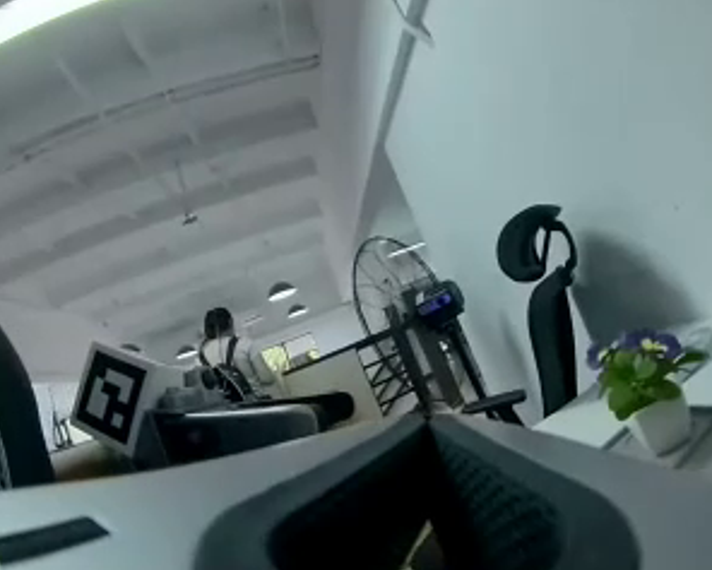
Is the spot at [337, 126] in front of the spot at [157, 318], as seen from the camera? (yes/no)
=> Yes.
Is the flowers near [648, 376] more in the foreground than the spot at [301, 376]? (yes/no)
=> Yes.
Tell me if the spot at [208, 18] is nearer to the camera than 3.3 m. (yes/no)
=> Yes.
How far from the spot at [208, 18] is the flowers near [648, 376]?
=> 3.2 m.
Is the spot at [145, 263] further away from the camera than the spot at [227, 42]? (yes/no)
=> Yes.
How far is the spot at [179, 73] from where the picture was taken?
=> 2.6 m.
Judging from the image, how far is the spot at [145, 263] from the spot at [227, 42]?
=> 3.6 m.
